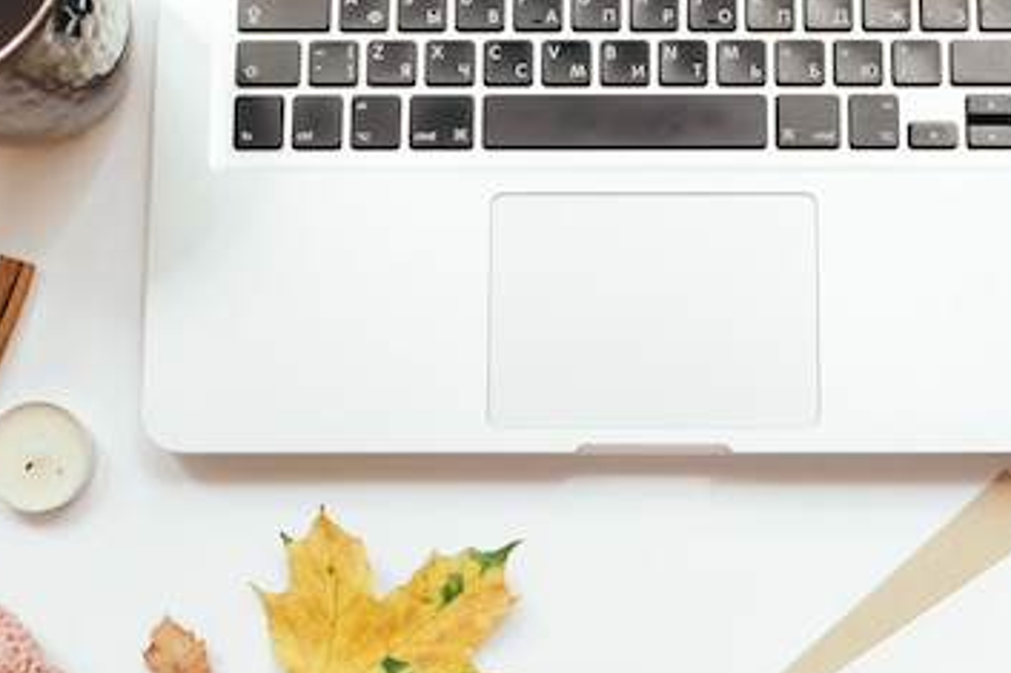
Determine the physical width of the laptop trackpad.
10.6 cm
The laptop key at pixel (625, 121) — real length?
9.2 cm
